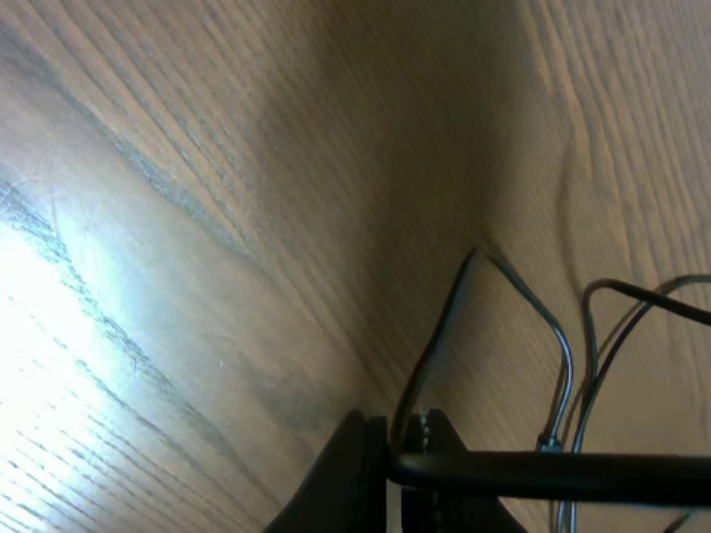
- Find the distance between pixel (270, 484) and the camera. [m]
- 0.261 metres.
- Is pixel (117, 208) more distant from the camera than 0.4 metres? Yes or no?
- No.
- camera to pixel (520, 67) distance pls
[m]
- 0.251 metres.
- how far pixel (57, 212) from pixel (270, 484)
[m]
- 0.168 metres.
- Pixel (233, 490) and pixel (517, 361): distance? [m]
- 0.181 metres.
- Depth reading at pixel (517, 361)? [m]
- 0.298 metres.
- Which one is farther, camera-wise: pixel (233, 490) or pixel (57, 212)?
- Pixel (233, 490).
- At what distance from the camera does pixel (403, 182) appear? [m]
- 0.245 metres.
